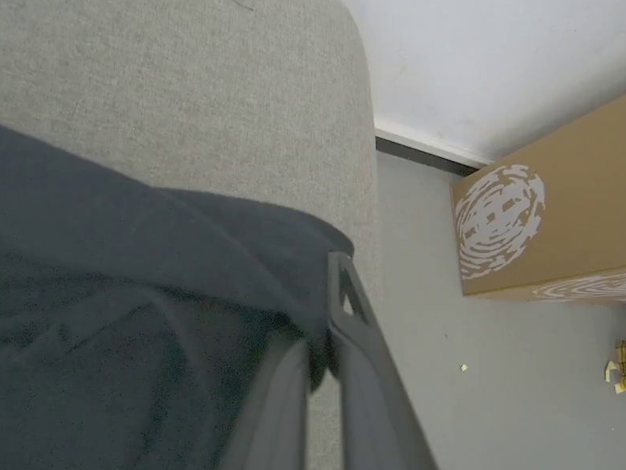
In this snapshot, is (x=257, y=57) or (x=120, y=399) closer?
(x=120, y=399)

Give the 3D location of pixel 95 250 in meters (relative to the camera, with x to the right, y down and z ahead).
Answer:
(-0.086, 0.006, 0.157)

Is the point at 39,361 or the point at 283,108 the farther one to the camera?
the point at 283,108

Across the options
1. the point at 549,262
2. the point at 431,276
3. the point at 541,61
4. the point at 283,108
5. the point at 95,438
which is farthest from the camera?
the point at 431,276

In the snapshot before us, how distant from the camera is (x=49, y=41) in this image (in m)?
0.208

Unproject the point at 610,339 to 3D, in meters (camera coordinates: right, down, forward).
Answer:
(0.645, 0.228, 0.835)

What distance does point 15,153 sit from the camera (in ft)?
0.520

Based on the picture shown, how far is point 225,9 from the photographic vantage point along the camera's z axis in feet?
0.904

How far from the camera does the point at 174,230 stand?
161mm

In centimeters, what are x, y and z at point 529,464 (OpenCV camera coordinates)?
(37.2, 39.6, 67.9)

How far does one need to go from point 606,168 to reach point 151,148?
59.0cm

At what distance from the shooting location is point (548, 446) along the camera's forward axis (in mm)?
703

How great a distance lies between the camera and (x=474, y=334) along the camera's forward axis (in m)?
0.720

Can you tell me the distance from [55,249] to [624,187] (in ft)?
2.050

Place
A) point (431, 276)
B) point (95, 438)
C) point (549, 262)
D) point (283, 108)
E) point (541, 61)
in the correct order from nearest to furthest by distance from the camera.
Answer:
1. point (95, 438)
2. point (283, 108)
3. point (541, 61)
4. point (549, 262)
5. point (431, 276)

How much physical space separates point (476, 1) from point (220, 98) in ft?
1.230

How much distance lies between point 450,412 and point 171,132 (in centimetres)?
63.7

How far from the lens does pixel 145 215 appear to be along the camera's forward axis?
16.3cm

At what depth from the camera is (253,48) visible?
0.909ft

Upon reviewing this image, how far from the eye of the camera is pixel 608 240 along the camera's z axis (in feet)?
1.679

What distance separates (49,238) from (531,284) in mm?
650

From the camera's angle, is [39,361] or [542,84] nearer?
[39,361]

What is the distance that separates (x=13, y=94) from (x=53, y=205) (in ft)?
0.262
